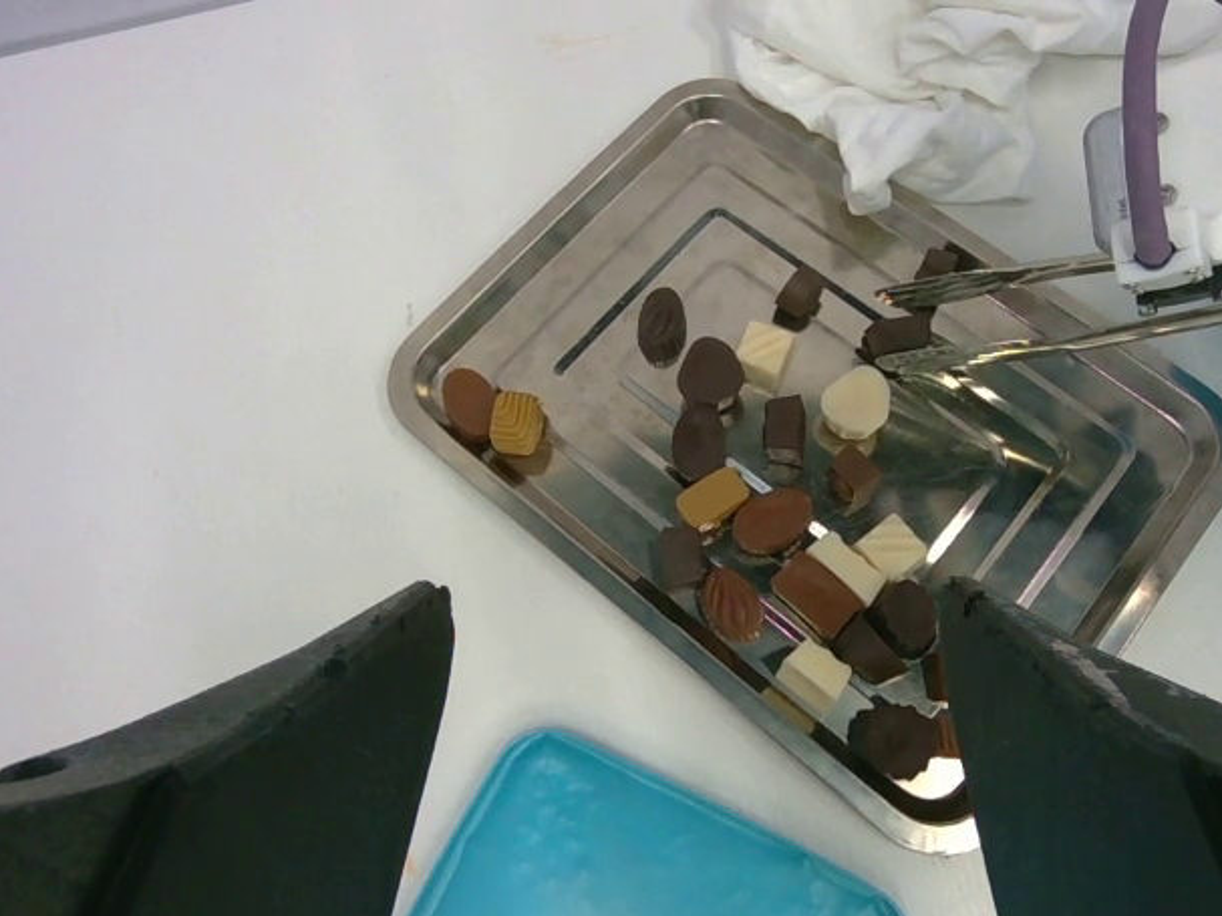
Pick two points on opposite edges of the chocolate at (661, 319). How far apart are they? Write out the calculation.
Real size ≈ 3.9 cm
Endpoints: (661, 288), (661, 367)
Apparent size = 367 - 288 = 79 px
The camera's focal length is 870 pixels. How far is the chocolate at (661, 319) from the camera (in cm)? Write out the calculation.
Distance = focal length · real size / apparent size = 870 · 3.9 / 79 = 42.9 cm
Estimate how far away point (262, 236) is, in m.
0.46
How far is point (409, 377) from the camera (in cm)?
42.3
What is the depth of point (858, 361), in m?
0.43
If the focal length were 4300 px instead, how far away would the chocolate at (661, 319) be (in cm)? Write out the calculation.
Distance = focal length · real size / apparent size = 4300 · 3.9 / 79 = 212.3 cm
